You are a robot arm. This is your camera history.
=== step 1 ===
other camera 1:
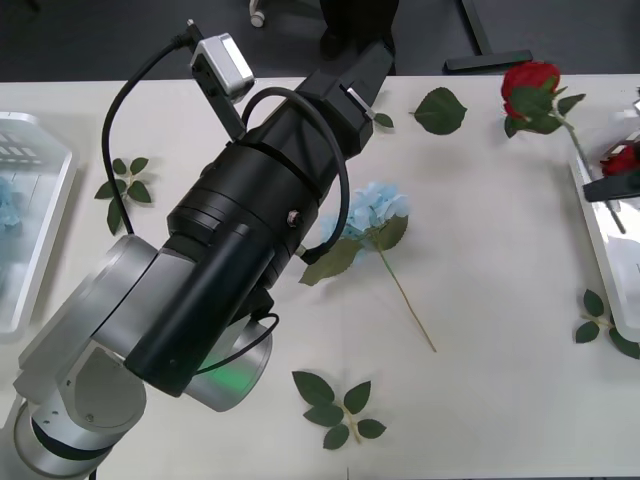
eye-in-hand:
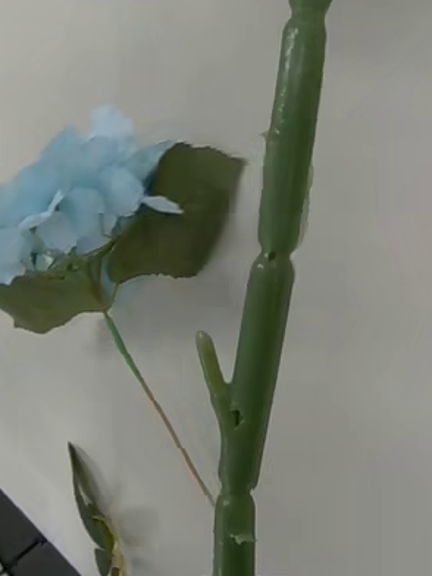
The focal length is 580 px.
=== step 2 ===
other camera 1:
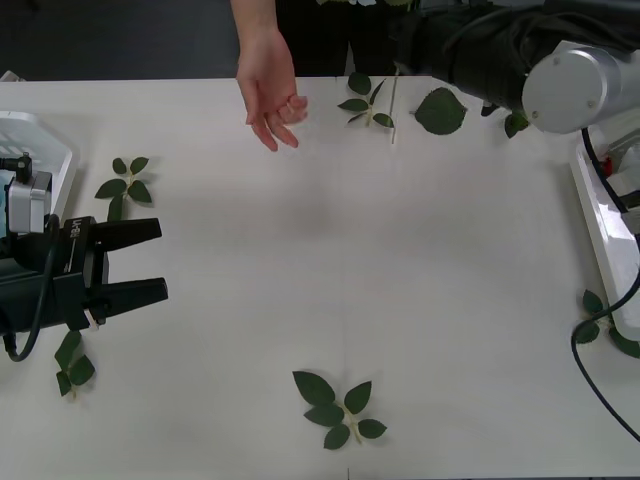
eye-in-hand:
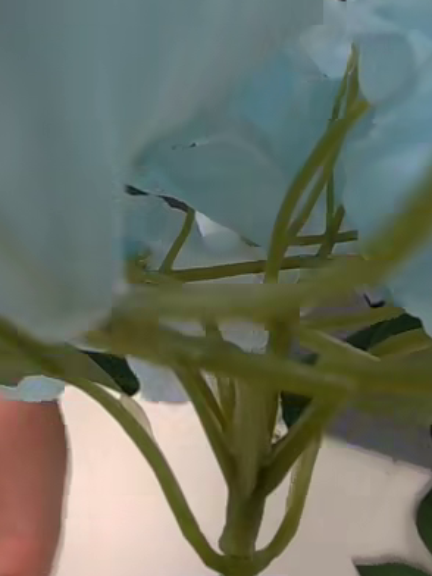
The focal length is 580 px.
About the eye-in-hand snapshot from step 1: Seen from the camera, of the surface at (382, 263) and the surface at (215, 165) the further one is the surface at (215, 165).
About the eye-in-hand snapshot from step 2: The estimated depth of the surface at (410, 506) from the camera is 0.377m.
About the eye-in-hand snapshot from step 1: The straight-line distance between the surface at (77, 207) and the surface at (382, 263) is 0.169m.
